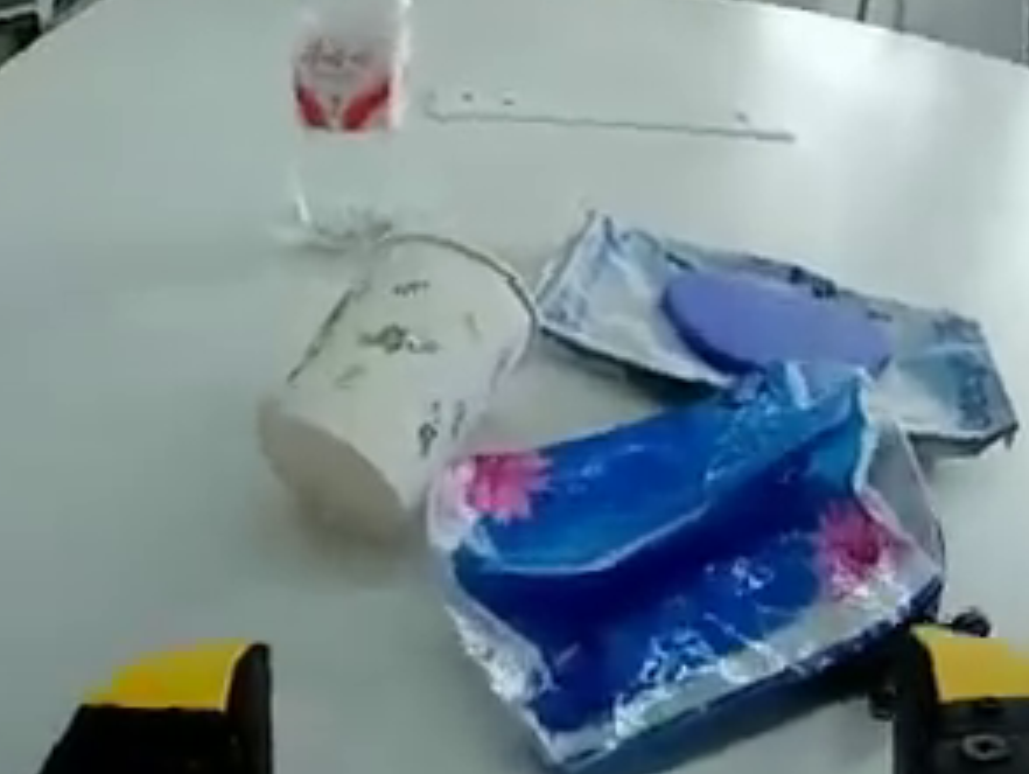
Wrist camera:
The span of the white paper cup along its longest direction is 9.6cm.
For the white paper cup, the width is 5.4cm.
